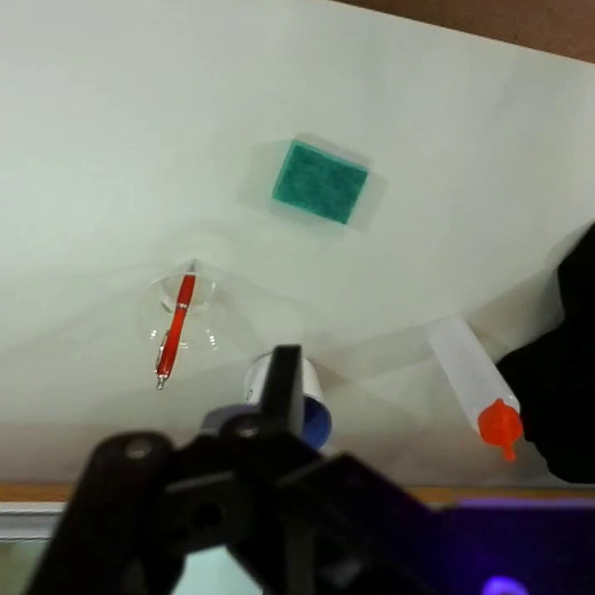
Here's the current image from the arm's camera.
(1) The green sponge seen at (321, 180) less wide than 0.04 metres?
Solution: no
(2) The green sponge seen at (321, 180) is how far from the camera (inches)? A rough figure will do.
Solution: Approximately 24 inches.
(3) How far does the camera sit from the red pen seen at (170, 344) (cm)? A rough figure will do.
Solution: 67 centimetres.
